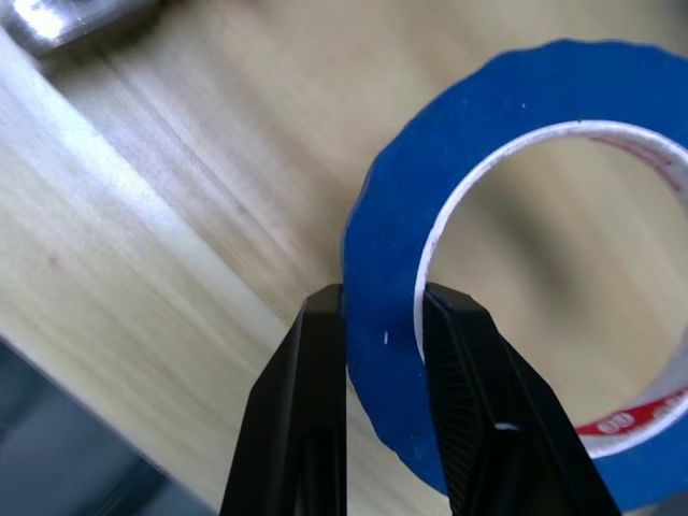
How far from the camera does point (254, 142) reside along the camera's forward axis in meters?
0.140

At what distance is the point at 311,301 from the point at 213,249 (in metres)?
0.059

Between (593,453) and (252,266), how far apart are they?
0.110m

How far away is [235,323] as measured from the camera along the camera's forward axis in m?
0.139

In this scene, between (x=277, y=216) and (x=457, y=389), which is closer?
(x=457, y=389)

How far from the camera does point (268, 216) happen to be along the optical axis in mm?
142

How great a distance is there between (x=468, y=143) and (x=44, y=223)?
0.116 m

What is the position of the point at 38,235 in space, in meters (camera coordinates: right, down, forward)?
(-0.084, -0.006, 0.117)

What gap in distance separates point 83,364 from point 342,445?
97 mm

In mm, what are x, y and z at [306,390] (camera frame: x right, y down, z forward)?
(-5, 20, 65)

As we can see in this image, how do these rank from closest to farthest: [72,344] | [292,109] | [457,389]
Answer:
[457,389] < [72,344] < [292,109]

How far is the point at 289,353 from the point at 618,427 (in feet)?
0.324

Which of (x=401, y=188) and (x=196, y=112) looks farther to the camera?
(x=196, y=112)

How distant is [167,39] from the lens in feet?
0.421

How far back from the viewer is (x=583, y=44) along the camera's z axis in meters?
0.100

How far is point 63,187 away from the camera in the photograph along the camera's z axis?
11.9 cm

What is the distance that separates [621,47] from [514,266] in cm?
9.4

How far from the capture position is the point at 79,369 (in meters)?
0.122

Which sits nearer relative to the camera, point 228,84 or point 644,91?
point 644,91

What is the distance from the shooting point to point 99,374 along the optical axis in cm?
12.4

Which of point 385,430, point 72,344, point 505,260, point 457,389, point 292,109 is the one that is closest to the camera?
point 457,389

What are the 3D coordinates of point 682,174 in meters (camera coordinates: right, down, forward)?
(0.091, -0.022, 0.112)

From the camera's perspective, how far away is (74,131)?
12.0cm
